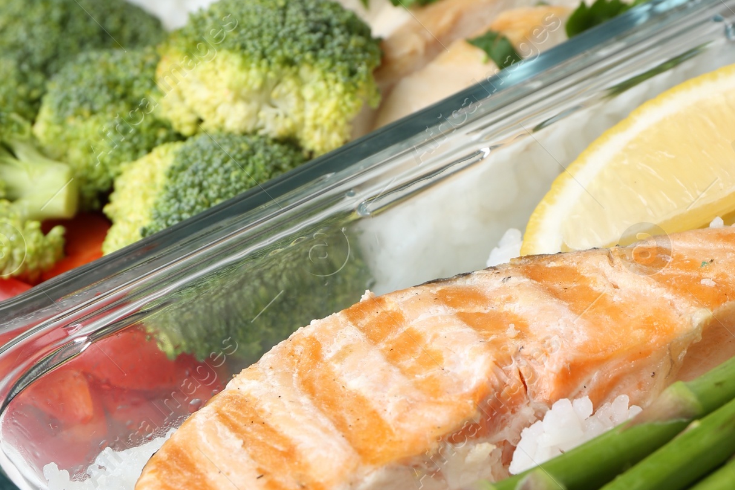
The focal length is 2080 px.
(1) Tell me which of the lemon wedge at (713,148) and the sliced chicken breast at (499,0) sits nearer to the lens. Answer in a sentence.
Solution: Measured from the camera, the closer of the lemon wedge at (713,148) and the sliced chicken breast at (499,0) is the lemon wedge.
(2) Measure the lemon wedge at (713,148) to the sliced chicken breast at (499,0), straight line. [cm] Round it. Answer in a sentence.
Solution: The estimated distance from the sliced chicken breast at (499,0) to the lemon wedge at (713,148) is 9 centimetres.
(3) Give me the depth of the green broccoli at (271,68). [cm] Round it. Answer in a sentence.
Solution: The distance from the camera to the green broccoli at (271,68) is 43 centimetres.
